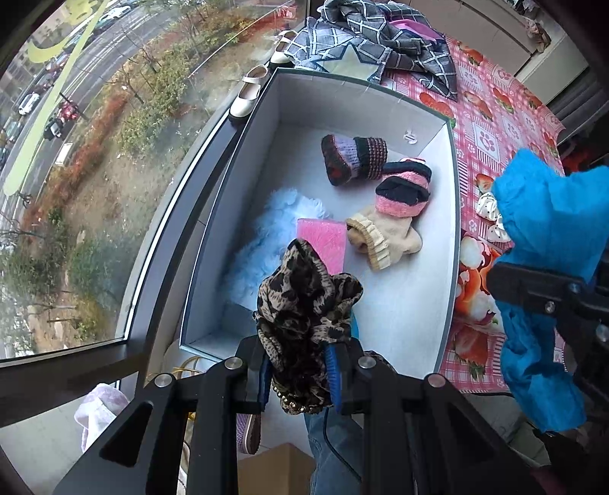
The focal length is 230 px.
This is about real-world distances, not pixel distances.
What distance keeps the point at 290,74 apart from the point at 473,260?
277mm

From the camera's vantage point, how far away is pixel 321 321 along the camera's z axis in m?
0.091

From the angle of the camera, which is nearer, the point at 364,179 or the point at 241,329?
the point at 241,329

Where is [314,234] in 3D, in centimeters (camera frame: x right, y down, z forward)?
(1.3, -2.1, 19.5)

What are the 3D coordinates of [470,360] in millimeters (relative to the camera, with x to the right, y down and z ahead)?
(242, 142, 243)

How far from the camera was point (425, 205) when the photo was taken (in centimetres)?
23.9

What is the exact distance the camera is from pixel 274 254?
21.2 cm

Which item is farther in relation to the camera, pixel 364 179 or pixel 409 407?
pixel 364 179

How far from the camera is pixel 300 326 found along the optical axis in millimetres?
88

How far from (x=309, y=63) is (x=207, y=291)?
1.187ft

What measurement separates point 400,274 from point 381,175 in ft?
0.379

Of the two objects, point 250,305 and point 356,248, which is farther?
point 356,248

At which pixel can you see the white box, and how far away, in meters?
[426,304], 0.195 meters

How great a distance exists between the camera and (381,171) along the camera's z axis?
9.33 inches

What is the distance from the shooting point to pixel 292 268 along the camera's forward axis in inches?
3.26

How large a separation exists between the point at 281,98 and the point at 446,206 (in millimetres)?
220

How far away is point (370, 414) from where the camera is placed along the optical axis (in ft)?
0.177

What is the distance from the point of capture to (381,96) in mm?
199
